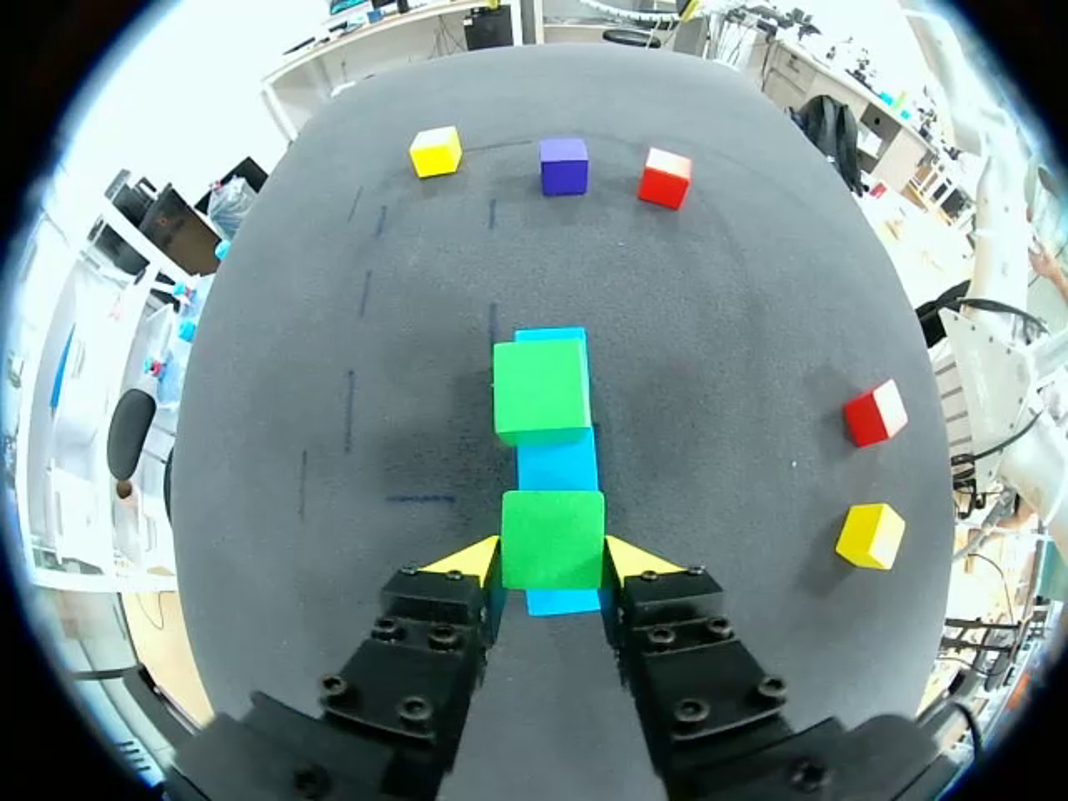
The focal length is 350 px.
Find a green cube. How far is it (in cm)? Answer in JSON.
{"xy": [554, 526], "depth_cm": 9.2}
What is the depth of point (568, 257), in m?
0.19
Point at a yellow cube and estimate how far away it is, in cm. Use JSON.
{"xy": [436, 149], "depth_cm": 19.6}
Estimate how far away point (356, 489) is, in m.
0.16
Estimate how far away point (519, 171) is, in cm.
21.8
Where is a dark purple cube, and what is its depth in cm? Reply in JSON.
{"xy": [564, 159], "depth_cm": 18.0}
